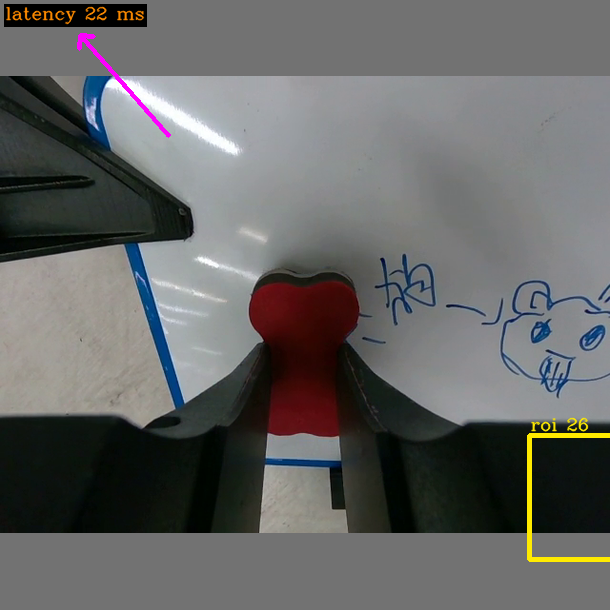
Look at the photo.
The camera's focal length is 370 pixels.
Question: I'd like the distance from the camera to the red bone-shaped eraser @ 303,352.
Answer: 137mm

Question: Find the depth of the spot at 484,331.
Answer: 165mm

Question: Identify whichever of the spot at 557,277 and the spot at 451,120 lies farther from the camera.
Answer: the spot at 557,277

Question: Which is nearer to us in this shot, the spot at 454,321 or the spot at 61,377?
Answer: the spot at 454,321

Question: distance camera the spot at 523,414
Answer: 190mm

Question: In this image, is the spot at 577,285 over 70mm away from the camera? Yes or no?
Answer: yes

